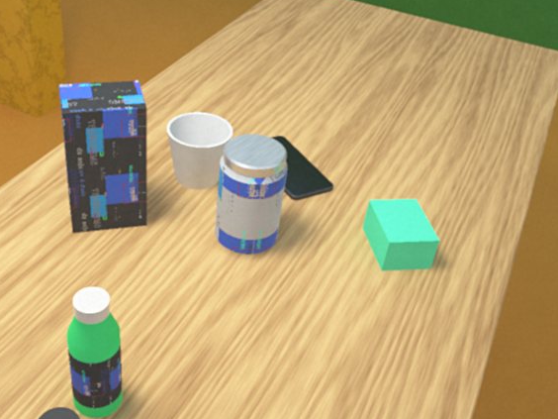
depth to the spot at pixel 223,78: 117.6 cm.
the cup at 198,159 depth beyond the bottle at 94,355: 30.6 cm.
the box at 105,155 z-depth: 76.4 cm.
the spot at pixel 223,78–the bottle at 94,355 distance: 70.1 cm.
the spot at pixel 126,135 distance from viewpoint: 75.6 cm.
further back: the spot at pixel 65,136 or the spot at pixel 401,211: The spot at pixel 401,211.
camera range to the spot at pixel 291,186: 93.4 cm.
